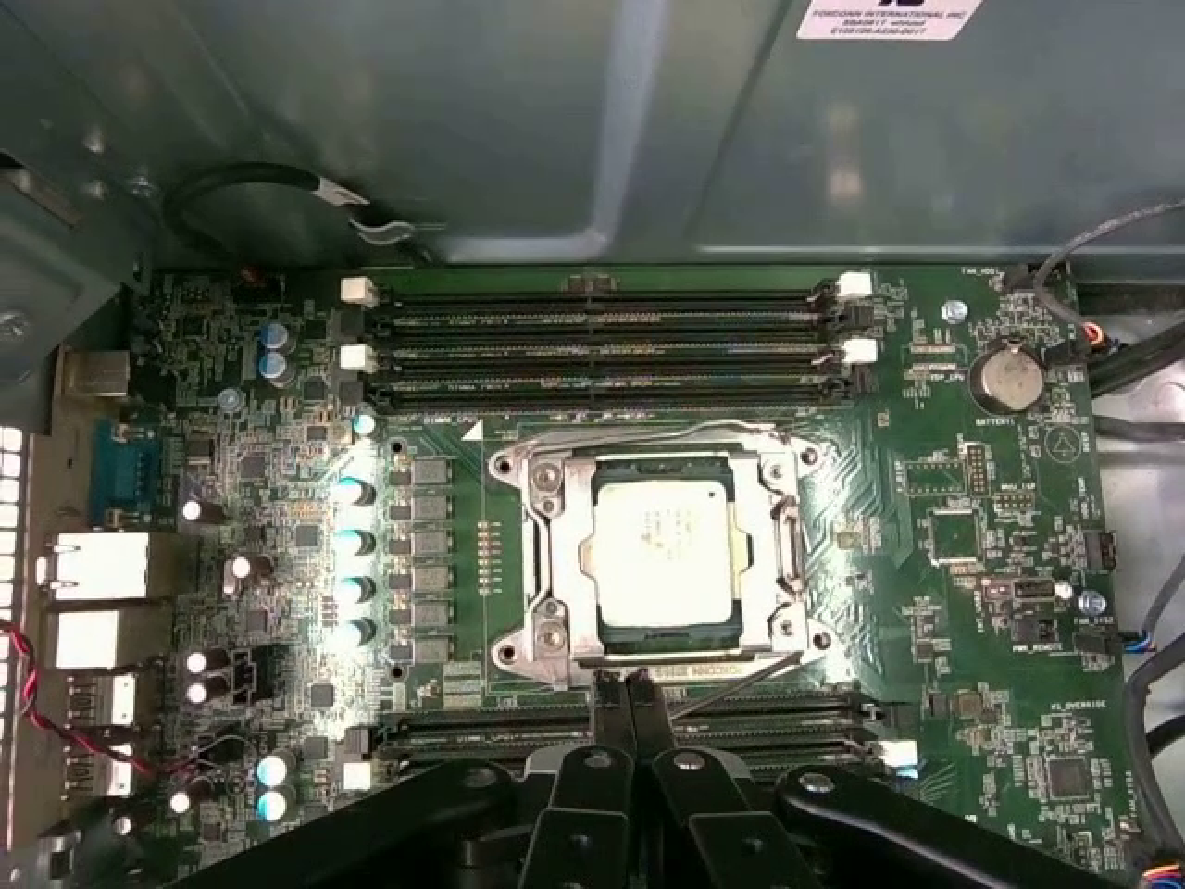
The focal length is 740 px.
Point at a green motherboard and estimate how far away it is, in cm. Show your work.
Position in the image: (389, 445)
Opposite edges: (193, 571), (1108, 571)
Size in the image = 1108 − 193 = 915 px
True size ≈ 28.2 cm
Depth = focal length × true size ÷ size in the image = 740 × 28.2 ÷ 915 = 22.8 cm
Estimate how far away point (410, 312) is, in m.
0.227
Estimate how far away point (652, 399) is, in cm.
22.9
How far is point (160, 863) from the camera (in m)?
0.207
